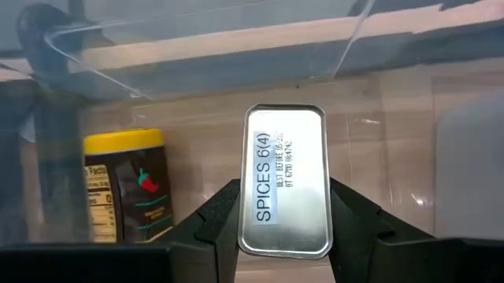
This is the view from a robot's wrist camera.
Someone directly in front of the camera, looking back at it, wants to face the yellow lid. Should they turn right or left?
right
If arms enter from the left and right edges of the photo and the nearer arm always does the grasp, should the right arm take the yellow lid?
no
